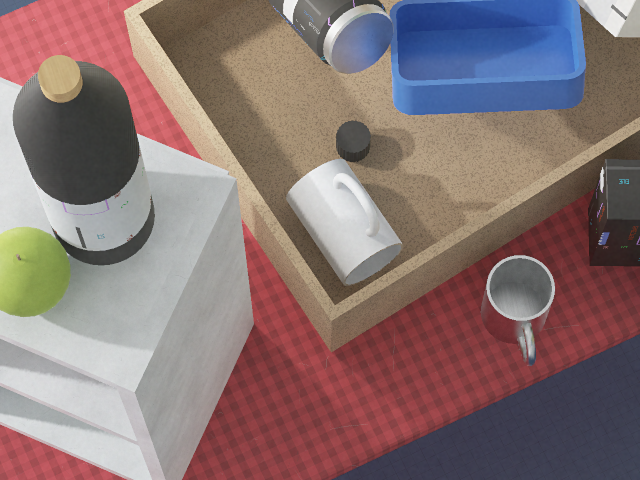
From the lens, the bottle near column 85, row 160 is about 1.6 metres away.
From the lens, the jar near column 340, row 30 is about 2.1 metres away.
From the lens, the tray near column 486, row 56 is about 2.2 metres away.
